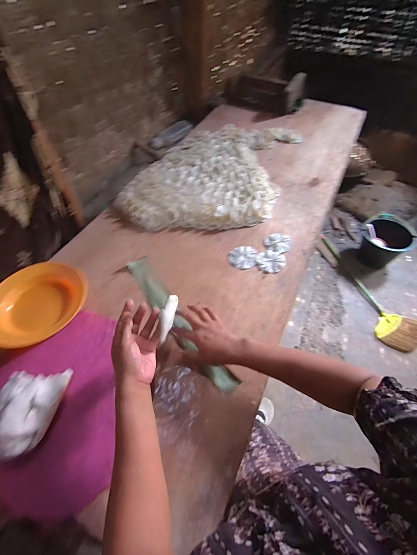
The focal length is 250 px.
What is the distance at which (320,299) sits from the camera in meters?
1.695

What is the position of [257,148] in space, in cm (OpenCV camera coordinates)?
(20.2, -53.2, 102.0)

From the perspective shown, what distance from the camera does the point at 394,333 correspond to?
1.548 meters

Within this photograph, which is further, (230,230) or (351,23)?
(351,23)

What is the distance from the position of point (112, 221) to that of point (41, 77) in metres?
0.401

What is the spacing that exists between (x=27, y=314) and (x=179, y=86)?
1162 millimetres

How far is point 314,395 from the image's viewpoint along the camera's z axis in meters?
0.434

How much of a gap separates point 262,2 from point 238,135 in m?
1.228

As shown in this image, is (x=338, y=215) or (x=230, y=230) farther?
(x=338, y=215)

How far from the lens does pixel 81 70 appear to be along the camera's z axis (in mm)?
759

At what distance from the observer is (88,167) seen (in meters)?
0.898

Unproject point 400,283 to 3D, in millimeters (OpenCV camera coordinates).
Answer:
(1376, 42, 1758)

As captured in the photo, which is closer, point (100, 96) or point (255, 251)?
point (255, 251)

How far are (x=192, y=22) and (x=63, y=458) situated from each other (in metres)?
1.468

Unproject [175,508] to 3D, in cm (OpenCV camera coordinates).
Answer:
(-5.2, 36.9, 39.9)

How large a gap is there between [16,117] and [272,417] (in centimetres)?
145.3

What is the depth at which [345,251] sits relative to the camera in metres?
1.850

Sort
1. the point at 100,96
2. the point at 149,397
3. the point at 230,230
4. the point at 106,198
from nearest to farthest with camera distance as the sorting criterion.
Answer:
the point at 149,397, the point at 230,230, the point at 100,96, the point at 106,198

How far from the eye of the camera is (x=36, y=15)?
609 mm

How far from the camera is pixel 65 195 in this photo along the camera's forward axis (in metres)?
0.690

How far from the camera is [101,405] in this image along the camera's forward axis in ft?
1.588

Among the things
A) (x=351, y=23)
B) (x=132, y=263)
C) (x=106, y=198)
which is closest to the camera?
(x=132, y=263)

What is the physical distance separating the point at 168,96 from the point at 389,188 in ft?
6.798
